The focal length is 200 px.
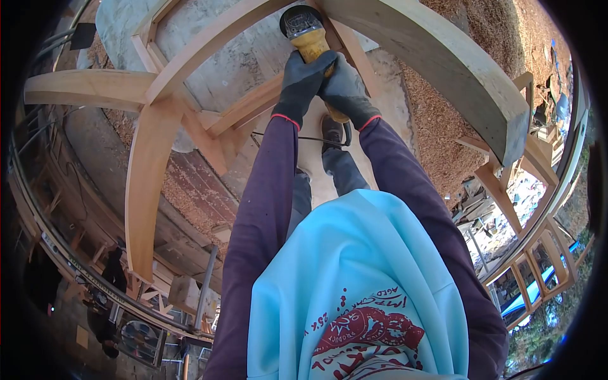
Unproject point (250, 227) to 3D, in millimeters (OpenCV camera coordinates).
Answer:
(-74, 54, 251)

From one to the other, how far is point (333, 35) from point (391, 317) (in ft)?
1.617

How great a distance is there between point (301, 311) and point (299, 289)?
0.074 feet

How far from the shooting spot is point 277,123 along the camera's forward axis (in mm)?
284

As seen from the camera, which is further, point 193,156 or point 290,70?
point 193,156

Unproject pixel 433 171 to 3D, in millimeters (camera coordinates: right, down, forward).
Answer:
(889, -113, 1138)

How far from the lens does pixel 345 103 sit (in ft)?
1.013

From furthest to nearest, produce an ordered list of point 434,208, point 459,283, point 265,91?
point 265,91 → point 434,208 → point 459,283

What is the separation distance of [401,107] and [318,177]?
597 millimetres

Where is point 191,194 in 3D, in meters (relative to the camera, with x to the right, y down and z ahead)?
(-0.751, 0.047, 1.130)

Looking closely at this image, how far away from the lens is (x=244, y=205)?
269mm

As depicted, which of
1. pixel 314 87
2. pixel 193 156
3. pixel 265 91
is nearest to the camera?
pixel 314 87

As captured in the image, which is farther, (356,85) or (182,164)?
(182,164)

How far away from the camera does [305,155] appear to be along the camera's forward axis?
3.421ft

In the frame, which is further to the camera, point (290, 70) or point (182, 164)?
point (182, 164)

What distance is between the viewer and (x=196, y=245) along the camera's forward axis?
1376 millimetres

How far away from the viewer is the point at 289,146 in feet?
0.968

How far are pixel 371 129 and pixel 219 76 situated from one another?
1.349ft

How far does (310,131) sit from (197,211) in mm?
960

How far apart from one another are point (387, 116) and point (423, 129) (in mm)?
294

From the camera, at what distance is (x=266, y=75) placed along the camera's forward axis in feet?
1.411

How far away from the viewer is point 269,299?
0.534 ft

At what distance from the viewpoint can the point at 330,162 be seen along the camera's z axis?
2.732 feet
